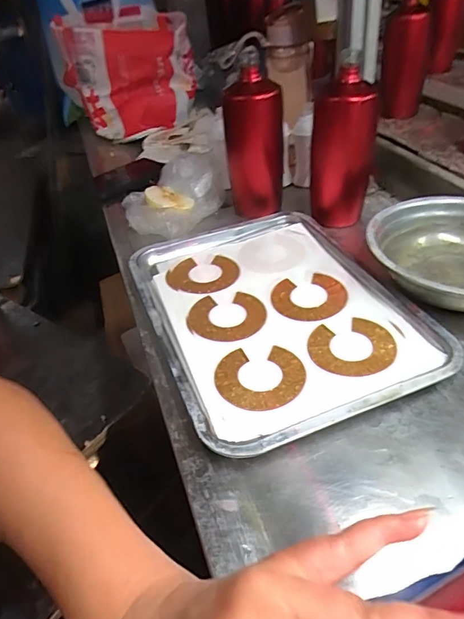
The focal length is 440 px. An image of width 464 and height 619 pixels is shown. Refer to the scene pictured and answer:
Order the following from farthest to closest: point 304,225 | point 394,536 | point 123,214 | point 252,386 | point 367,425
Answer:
point 123,214 > point 304,225 > point 252,386 > point 367,425 > point 394,536

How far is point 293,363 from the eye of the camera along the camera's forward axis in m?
0.418

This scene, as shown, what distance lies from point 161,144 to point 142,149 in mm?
52

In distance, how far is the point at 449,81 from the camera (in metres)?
1.123

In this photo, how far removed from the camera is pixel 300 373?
1.330 feet

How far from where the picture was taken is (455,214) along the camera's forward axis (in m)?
0.541

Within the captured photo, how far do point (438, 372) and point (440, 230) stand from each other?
0.783 ft

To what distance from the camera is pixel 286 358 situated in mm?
424

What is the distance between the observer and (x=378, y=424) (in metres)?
0.362

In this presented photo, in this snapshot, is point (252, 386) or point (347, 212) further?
point (347, 212)

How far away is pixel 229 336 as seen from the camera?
459 millimetres

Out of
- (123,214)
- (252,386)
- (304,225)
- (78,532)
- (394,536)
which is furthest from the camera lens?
(123,214)

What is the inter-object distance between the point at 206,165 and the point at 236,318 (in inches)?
13.12

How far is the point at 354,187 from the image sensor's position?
0.603 m

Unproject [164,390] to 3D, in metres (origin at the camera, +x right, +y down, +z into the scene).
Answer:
(-0.062, 0.076, 0.405)

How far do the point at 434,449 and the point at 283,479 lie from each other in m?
0.125

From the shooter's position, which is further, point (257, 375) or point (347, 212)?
point (347, 212)

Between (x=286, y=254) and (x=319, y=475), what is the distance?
306 millimetres

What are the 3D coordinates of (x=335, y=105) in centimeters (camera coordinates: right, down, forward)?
(12.8, -25.0, 54.9)

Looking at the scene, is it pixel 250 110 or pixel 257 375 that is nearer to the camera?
pixel 257 375

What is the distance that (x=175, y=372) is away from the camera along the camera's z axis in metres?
0.405

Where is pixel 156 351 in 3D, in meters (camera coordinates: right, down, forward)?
(-0.076, 0.044, 0.445)

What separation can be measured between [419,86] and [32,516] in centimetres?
97.5
